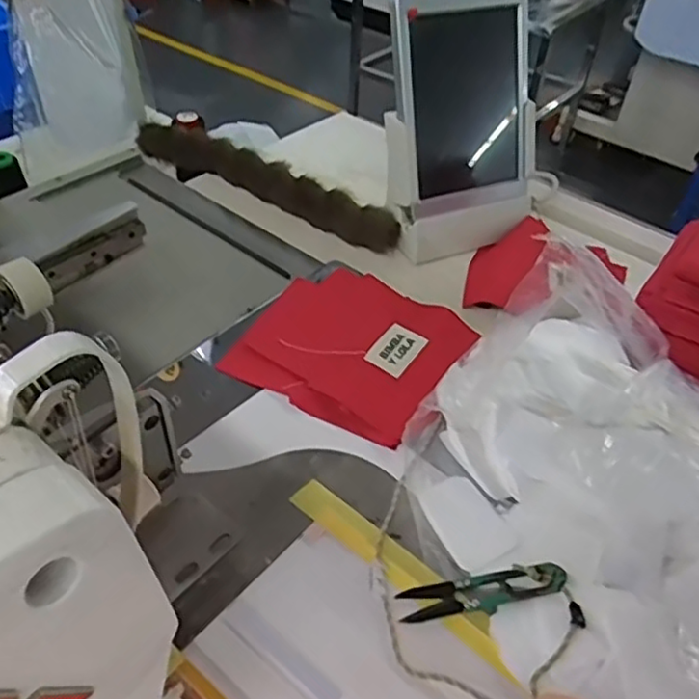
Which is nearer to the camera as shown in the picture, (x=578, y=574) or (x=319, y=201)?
(x=578, y=574)

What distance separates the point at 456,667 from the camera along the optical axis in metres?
0.38

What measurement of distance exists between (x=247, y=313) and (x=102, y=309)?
12.7 centimetres

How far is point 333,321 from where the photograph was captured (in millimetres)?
574

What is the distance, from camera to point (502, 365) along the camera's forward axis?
490 mm

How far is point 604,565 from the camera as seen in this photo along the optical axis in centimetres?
41.7

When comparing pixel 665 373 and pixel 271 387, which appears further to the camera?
pixel 271 387

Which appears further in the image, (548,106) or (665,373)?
(548,106)

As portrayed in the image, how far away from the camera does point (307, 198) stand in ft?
2.33

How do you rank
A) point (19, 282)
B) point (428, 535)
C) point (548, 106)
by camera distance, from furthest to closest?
point (548, 106) > point (428, 535) > point (19, 282)

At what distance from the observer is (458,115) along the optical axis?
2.416 ft

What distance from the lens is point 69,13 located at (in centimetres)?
83.2

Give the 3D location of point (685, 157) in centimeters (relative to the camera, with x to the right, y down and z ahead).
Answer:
(125.2, -71.6, 243.2)

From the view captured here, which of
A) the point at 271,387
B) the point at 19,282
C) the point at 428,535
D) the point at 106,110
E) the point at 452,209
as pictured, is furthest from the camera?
the point at 106,110

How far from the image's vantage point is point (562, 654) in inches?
14.72

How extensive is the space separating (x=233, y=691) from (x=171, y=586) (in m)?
0.07

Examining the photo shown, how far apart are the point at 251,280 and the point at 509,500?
32.5cm

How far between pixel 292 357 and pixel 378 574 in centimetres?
20.2

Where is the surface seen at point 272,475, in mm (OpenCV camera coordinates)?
(-55, 90, 463)

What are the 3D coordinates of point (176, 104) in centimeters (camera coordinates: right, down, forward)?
(-68.7, -97.4, 259.7)

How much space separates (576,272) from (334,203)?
0.33m

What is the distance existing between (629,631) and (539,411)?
15.2 centimetres

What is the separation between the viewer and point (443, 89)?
725 mm
